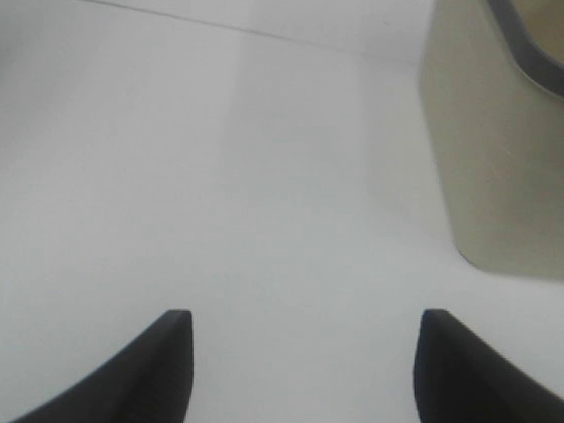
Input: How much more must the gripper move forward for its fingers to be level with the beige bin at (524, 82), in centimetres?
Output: ~25.7 cm
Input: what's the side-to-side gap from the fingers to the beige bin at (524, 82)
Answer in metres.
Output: right 0.156 m
